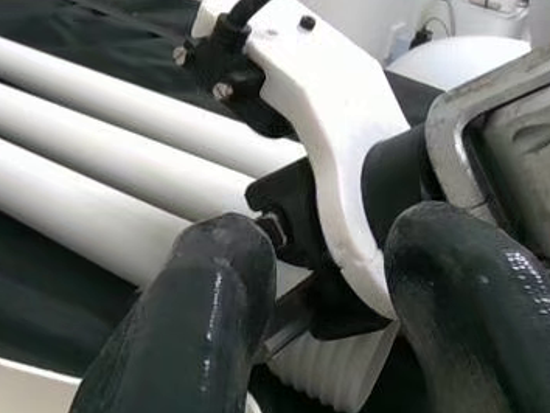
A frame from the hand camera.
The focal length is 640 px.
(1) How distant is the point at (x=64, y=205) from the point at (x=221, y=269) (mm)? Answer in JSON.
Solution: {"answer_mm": 255}
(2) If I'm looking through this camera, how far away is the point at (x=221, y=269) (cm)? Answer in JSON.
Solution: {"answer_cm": 7.7}
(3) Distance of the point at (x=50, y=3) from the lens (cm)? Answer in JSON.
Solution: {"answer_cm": 62.8}
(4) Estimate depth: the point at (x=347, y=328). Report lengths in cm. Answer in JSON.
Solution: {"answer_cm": 21.1}
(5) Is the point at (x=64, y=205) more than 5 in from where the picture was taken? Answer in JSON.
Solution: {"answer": true}
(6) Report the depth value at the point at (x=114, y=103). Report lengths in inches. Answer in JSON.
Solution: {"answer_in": 16.1}
